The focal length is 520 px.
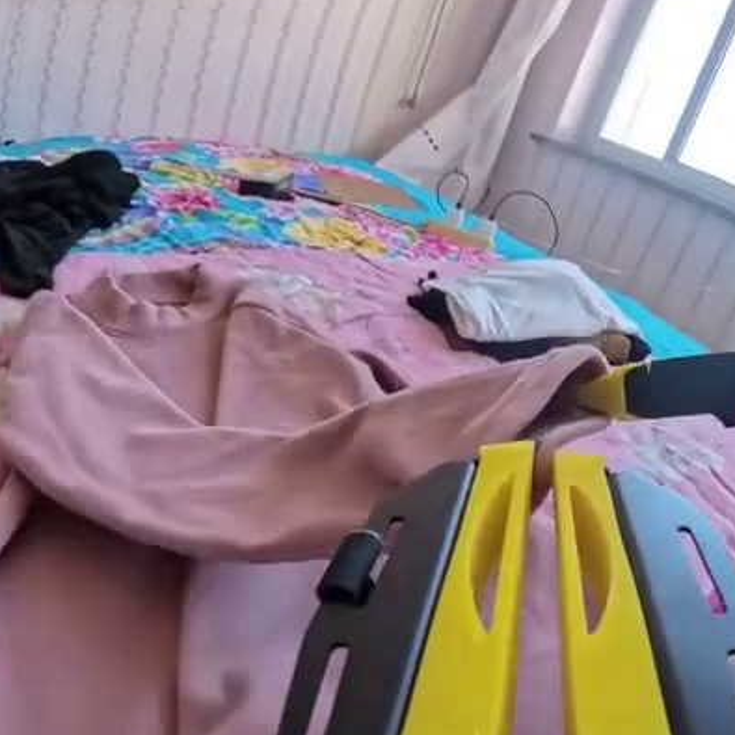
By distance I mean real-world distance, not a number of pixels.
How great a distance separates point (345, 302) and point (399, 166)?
158.7 cm

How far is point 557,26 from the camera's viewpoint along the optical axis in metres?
1.93

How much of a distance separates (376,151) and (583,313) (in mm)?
1799

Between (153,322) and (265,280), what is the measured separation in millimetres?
253

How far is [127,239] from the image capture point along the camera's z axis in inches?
38.05

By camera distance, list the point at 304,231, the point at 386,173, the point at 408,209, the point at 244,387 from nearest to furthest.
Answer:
the point at 244,387, the point at 304,231, the point at 408,209, the point at 386,173

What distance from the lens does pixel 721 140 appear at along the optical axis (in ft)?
5.58

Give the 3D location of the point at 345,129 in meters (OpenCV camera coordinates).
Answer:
(-0.151, -1.045, 2.268)

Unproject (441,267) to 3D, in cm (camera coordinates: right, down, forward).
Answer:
(16.3, -23.3, 120.4)

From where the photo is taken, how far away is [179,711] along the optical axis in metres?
0.26

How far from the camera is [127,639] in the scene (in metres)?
0.30

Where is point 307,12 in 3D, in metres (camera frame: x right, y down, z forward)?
(-0.340, -1.407, 1.911)

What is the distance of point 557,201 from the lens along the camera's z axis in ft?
7.12

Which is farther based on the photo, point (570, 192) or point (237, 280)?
point (570, 192)

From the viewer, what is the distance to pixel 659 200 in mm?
1756

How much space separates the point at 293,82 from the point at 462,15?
844mm

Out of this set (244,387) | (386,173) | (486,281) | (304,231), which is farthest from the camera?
(386,173)

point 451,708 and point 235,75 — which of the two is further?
point 235,75

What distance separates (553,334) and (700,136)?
1.67 m

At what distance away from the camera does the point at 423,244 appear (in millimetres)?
1338

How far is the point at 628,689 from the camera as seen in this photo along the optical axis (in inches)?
2.21

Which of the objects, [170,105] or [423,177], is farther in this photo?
[423,177]

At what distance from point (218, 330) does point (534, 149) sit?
2.05m
